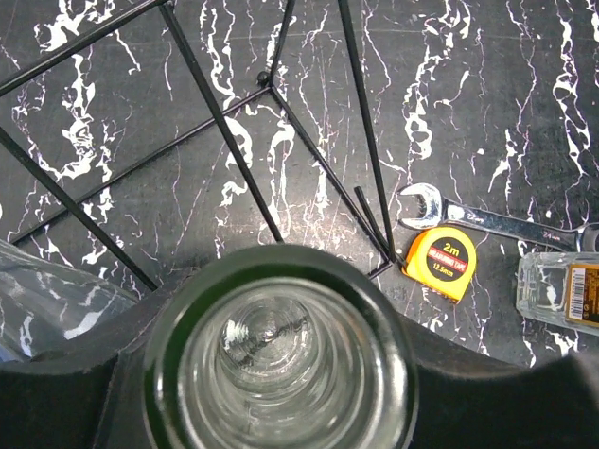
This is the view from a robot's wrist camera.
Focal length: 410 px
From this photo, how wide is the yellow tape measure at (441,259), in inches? 2.3
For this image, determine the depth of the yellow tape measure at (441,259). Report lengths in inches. 14.1
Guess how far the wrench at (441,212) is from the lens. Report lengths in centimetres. 37.4
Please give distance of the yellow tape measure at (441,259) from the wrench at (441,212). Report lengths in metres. 0.046
